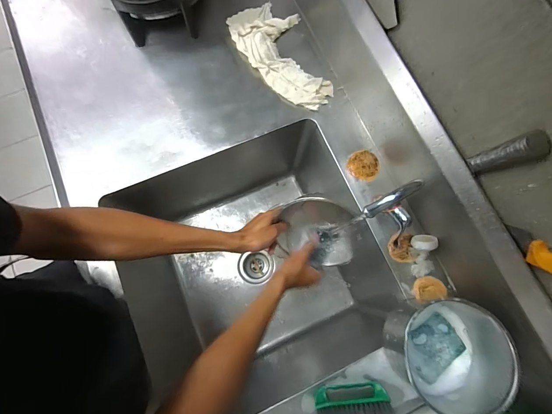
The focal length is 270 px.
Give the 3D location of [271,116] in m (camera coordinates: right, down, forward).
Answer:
(-0.011, -0.211, 0.631)

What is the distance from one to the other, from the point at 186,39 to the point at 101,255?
56.4 cm

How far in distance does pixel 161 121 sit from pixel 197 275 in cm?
48.3

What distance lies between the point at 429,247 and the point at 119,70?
0.80 metres

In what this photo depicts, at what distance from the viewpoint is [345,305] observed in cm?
85.0

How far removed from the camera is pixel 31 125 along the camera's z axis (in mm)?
1538

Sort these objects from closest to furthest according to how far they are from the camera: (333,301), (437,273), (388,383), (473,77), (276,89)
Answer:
(473,77) < (388,383) < (437,273) < (276,89) < (333,301)

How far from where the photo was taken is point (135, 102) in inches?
24.64

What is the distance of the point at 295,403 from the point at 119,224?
0.43 metres

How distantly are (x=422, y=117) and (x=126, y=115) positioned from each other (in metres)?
0.62

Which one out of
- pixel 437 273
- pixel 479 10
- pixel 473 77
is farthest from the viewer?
pixel 437 273

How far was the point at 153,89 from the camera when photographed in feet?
2.08

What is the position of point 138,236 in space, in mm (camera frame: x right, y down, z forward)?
(-202, 43, 398)

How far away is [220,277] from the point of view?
0.88 meters

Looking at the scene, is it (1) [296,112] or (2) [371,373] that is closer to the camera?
(2) [371,373]

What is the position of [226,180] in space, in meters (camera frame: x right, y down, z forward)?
(-0.147, -0.080, 0.798)

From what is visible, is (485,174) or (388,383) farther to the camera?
(388,383)

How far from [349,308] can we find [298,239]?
0.42 metres

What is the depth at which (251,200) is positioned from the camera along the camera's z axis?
931 millimetres

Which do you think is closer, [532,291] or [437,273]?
[532,291]

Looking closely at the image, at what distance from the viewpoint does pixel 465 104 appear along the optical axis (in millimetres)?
421

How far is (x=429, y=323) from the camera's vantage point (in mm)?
501

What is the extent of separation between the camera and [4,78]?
4.992 feet
